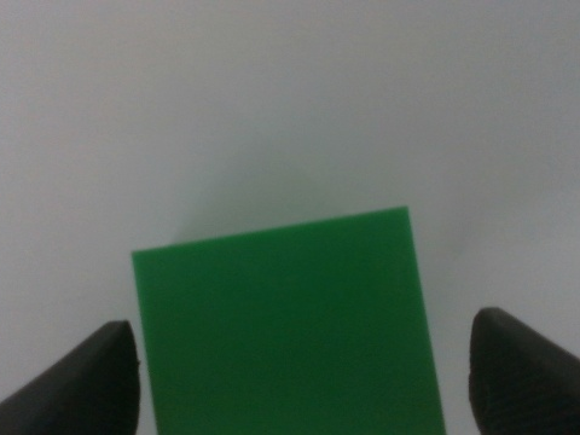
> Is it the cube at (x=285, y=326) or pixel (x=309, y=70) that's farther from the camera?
pixel (x=309, y=70)
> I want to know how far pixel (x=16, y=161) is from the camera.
around 5.9 inches
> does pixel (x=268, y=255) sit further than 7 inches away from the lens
nope
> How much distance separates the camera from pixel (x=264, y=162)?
around 6.2 inches
